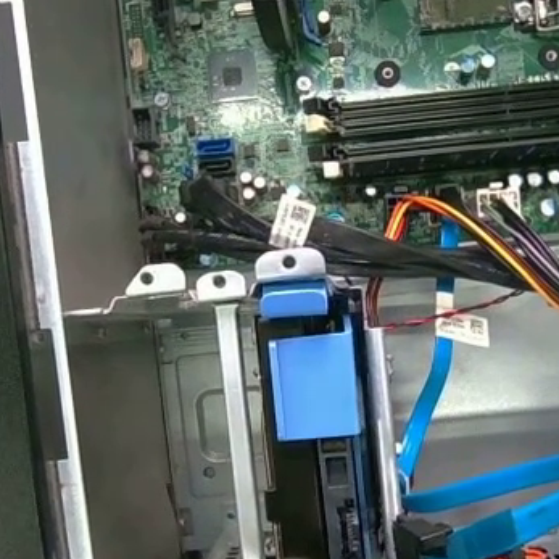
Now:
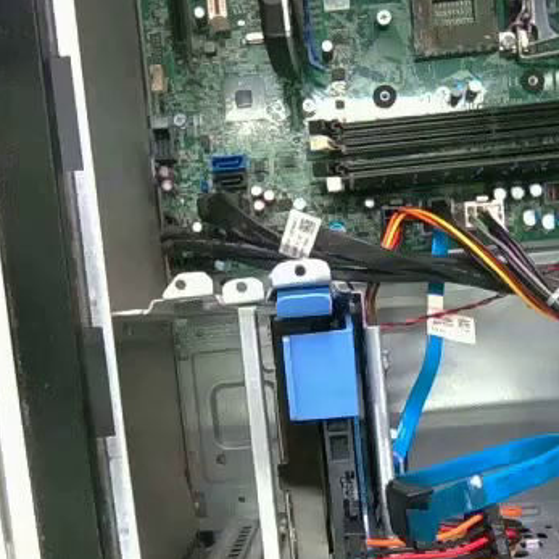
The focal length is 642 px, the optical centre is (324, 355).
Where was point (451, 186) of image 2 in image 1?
[461, 172]
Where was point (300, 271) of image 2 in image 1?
[289, 263]
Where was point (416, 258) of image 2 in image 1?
[423, 251]
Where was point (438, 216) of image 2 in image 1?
[448, 205]
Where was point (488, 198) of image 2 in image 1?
[503, 185]
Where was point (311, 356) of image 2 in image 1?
[303, 364]
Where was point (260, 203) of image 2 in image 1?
[250, 191]
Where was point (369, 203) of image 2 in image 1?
[371, 191]
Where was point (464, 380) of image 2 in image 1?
[475, 387]
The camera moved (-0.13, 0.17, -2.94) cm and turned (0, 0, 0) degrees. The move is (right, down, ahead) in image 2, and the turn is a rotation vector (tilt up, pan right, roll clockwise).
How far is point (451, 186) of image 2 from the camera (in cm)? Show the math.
Match in image 1: (461, 172)
Lens distortion: small
With the camera's turn undone = (461, 172) rotated by (0, 0, 0) degrees = (461, 172)
Disparity in y = 172 − 186 = -14 px
Pixels from centre = 172 − 355 = -183 px
Depth = (focal length × move down − pixels from centre × move ahead) ÷ disparity = (642 × 0.17 − (-183) × (-2.94)) ÷ (-14) = (109.14 − 538.02) ÷ (-14) = -428.88 ÷ (-14) = 30.6 cm
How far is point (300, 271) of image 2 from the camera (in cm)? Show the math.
Match in image 1: (289, 263)
Lens distortion: small
With the camera's turn undone = (289, 263) rotated by (0, 0, 0) degrees = (289, 263)
Disparity in x = 289 − 300 = -11 px
Pixels from centre = 289 − 324 = -35 px
Depth = (focal length × move right − pixels from centre × move ahead) ÷ disparity = (642 × (-0.13) − (-35) × (-2.94)) ÷ (-11) = (-83.46 − 102.9) ÷ (-11) = -186.36 ÷ (-11) = 16.9 cm
